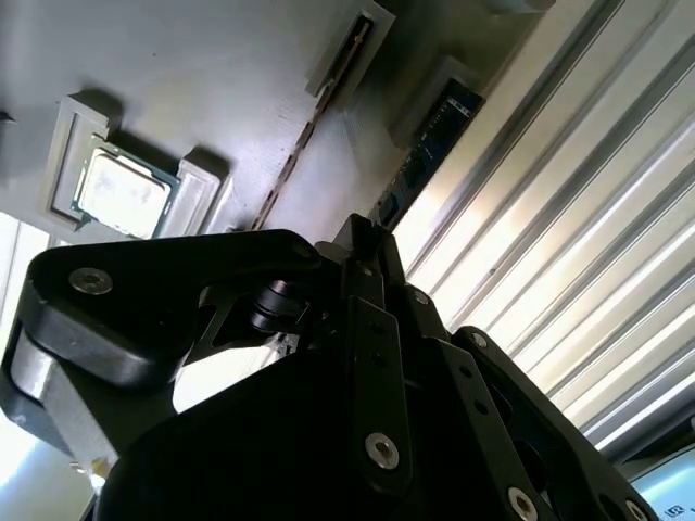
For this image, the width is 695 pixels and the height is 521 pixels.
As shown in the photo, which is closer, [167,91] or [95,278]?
[95,278]

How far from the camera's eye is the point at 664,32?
15.9 centimetres

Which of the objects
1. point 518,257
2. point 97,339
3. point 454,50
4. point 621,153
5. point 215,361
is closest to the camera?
point 97,339

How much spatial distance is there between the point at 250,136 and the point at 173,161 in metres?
0.036

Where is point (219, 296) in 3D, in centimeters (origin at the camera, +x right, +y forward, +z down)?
(-2.8, 9.5, 0.8)

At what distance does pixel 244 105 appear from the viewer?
170 millimetres

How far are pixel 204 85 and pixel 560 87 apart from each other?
14.1cm

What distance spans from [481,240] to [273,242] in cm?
12.6

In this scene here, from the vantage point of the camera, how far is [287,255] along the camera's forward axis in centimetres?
10.7

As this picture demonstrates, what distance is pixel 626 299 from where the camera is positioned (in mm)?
217

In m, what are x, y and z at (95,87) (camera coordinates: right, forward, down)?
(-0.099, 0.167, -0.068)

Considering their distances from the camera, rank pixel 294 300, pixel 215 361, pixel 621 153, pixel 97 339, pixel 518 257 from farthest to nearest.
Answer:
pixel 215 361 > pixel 518 257 > pixel 621 153 > pixel 294 300 > pixel 97 339

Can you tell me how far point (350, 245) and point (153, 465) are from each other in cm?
8.7

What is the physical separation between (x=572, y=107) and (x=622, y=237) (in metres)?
0.069

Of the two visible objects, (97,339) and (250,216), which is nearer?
(97,339)

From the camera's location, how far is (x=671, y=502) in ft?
0.774

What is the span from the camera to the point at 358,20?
0.142 metres

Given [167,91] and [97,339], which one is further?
[167,91]

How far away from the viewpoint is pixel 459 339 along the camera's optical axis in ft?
0.375

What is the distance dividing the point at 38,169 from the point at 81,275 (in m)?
0.147

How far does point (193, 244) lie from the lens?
94mm

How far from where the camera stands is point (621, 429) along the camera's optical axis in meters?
0.265

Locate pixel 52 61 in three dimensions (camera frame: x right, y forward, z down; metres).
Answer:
(-0.113, 0.163, -0.076)
